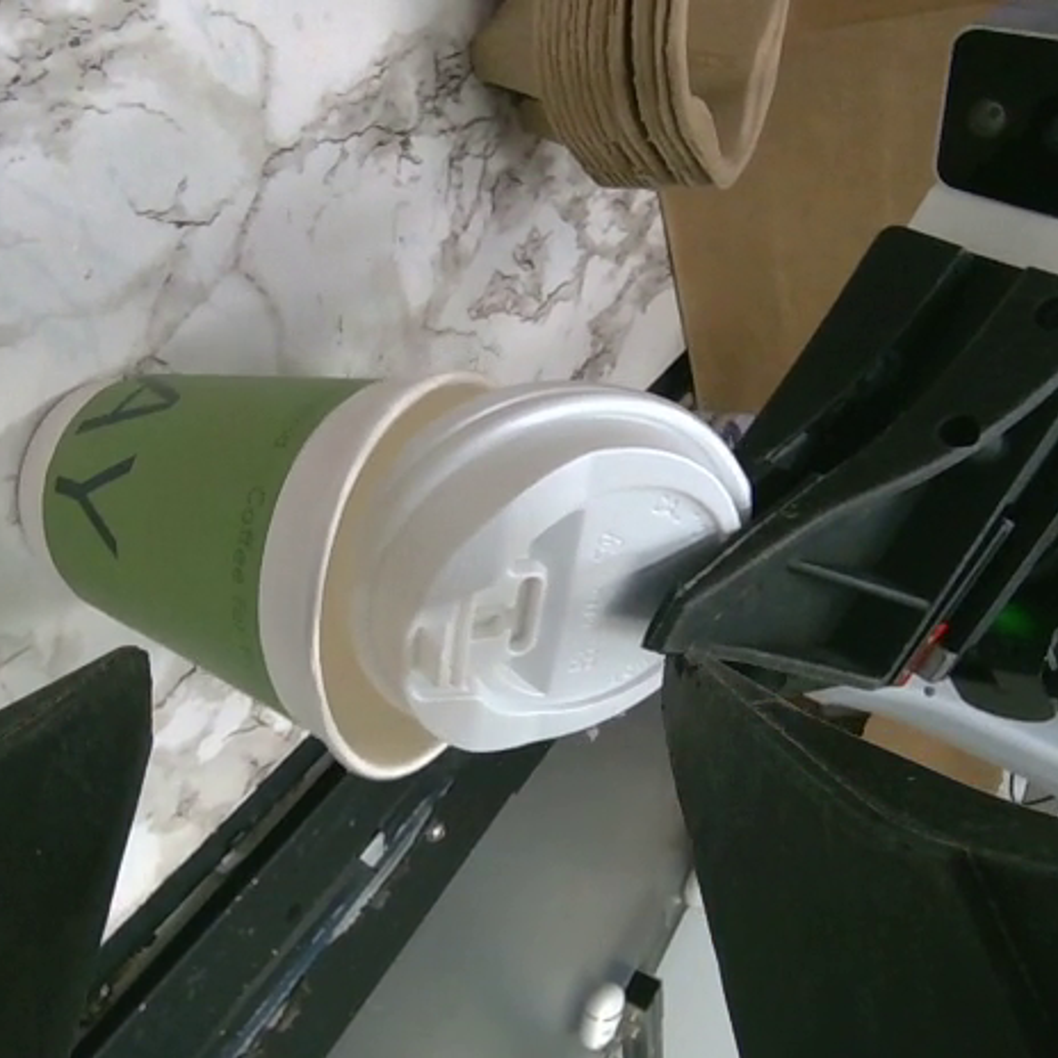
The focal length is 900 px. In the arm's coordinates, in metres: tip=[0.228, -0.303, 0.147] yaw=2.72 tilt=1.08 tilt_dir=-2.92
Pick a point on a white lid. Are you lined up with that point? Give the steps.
White lid: pixel (532, 518)
Spot straight below the gripper: (273, 632)
Offset right in the picture: about 0.026 m
Offset up in the picture: about 0.022 m
Picture right, in the arm's axes = (cos(yaw), sin(yaw)) = (cos(2.72), sin(2.72)) = (-0.912, 0.409)
Picture up, in the arm's axes = (-sin(yaw), cos(yaw)) = (-0.409, -0.912)
Move = offset right * picture right + offset up * picture up = 0.026 * (-0.912, 0.409) + 0.022 * (-0.409, -0.912) = (-0.033, -0.009) m
Goal = tip + move = (0.228, -0.303) + (-0.033, -0.009) = (0.195, -0.312) m
Length of the move = sqrt((-0.033)^2 + (-0.009)^2) = 0.034 m
Lined up (within 0.02 m)? 0.034 >= 0.02, so no
